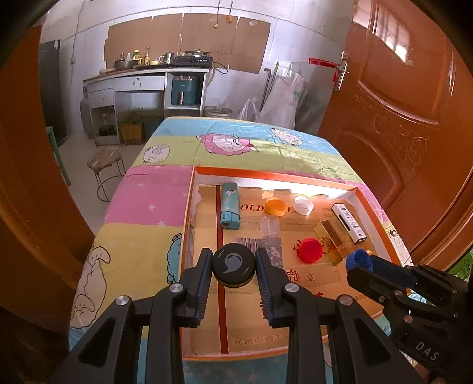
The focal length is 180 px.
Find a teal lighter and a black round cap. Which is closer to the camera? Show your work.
Teal lighter: at (230, 209), depth ≈ 21.7 cm
Black round cap: at (233, 263), depth ≈ 11.3 cm
Compare the depths: 11.3 < 21.7
Closer: black round cap
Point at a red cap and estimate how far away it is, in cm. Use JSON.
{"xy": [309, 250], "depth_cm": 19.3}
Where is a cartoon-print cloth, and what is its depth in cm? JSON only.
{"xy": [142, 206], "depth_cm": 21.7}
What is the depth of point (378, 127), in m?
0.513
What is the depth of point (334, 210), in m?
0.269
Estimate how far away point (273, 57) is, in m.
1.422
